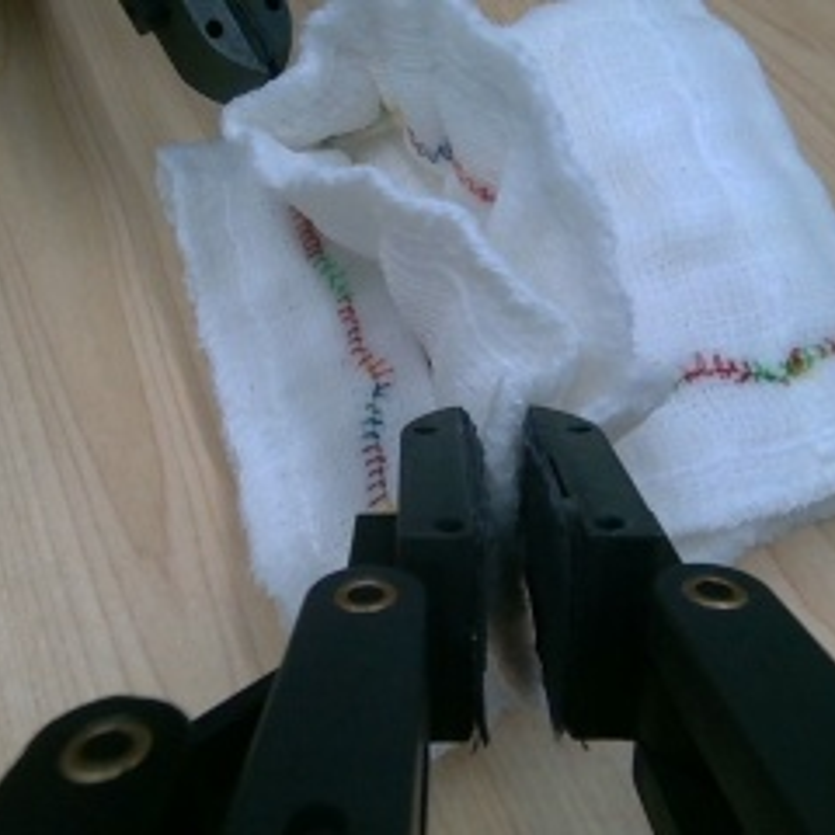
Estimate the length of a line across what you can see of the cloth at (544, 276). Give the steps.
True size ~ 12.4 cm
Opposite edges: (214, 359), (829, 206)
Apparent size = sqrt((829 - 214)**2 + (359 - 206)**2) = 634 px
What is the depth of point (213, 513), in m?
0.14
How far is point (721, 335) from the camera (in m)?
0.14
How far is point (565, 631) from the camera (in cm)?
7.6
